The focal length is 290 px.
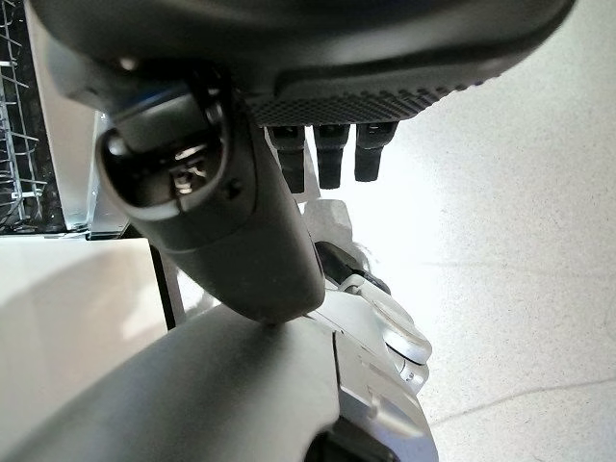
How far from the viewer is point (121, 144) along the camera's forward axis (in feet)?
0.164

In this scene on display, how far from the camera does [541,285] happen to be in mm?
557

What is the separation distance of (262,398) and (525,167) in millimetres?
682

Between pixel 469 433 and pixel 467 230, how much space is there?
1.320ft

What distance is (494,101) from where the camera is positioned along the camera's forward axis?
22.75 inches

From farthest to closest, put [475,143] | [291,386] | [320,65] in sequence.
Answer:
1. [475,143]
2. [291,386]
3. [320,65]

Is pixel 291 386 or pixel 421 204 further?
pixel 421 204

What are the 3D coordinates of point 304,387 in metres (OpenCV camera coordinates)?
(-0.001, 0.037, 0.074)

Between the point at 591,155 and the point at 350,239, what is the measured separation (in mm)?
473

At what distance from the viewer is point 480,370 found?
0.576 metres

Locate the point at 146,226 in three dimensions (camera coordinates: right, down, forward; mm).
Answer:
(-30, -3, 54)

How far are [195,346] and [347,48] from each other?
73 mm

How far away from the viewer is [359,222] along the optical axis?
61.9 cm

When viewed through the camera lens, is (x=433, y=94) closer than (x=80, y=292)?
Yes

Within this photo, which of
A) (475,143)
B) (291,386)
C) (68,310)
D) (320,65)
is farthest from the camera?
(475,143)

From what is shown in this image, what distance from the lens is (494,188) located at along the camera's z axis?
0.574 m

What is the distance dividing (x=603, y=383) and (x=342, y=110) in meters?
0.773

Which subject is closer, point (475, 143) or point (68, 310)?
point (68, 310)

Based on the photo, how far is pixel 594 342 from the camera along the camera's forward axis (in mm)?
539

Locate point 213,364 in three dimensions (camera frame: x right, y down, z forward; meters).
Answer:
(-0.023, 0.030, 0.070)

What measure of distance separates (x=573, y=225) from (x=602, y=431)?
389 mm

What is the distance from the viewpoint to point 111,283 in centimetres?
52.8

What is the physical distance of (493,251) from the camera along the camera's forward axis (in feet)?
1.877
